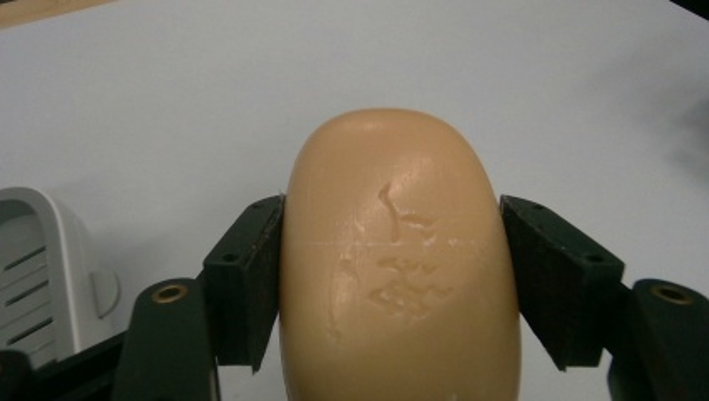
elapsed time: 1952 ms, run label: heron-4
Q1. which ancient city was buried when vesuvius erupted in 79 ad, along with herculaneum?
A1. pompeii

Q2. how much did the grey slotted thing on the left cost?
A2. can't tell from the photo

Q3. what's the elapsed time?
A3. 1952 ms

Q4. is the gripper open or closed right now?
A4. it's closed on the thing it's holding.

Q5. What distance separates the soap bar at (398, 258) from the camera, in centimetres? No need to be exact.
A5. approximately 8 cm

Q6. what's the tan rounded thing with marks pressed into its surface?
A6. a bar of soap

